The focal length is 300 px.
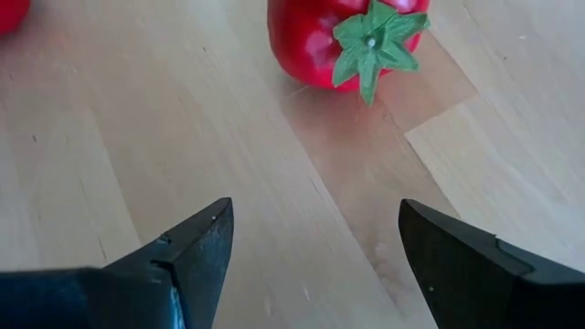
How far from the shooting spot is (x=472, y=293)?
7.3 cm

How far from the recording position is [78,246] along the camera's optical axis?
0.147 m

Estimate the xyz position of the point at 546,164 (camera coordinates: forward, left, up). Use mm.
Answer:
(142, -122, 0)

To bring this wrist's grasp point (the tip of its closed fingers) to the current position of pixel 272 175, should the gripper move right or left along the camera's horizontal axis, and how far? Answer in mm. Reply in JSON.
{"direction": "left", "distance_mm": 20}

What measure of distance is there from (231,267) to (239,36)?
128 mm

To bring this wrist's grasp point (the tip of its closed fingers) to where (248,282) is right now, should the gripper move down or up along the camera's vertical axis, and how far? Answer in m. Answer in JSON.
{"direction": "down", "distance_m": 0.035}

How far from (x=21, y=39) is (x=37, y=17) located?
0.057ft

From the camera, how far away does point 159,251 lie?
2.59 inches

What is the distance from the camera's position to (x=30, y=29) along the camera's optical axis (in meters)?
0.186

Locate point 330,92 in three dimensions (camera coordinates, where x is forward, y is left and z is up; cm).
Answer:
(16.0, -2.0, 3.9)

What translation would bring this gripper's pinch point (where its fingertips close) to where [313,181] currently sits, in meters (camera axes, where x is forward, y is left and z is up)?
(0.038, 0.000, 0.011)

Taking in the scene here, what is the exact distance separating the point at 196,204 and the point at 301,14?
0.325ft

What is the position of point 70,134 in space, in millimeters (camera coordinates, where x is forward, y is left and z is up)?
(164, 122, 17)

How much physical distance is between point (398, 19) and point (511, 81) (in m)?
0.089

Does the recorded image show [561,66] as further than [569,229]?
Yes

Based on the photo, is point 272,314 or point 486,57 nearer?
point 272,314

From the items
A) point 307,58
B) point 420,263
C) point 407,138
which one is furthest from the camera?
point 407,138

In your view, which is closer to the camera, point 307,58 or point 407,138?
point 307,58

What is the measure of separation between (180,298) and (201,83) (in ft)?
0.428

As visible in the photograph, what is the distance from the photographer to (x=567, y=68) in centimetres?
15.5

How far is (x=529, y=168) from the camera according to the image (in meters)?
0.142

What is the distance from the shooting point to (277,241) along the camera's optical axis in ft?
0.462

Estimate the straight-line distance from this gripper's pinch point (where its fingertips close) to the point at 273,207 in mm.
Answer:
41

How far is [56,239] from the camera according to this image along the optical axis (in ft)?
0.487

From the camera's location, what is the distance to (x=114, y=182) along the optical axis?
0.506 ft

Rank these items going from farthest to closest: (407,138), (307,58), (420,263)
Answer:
(407,138) > (307,58) > (420,263)
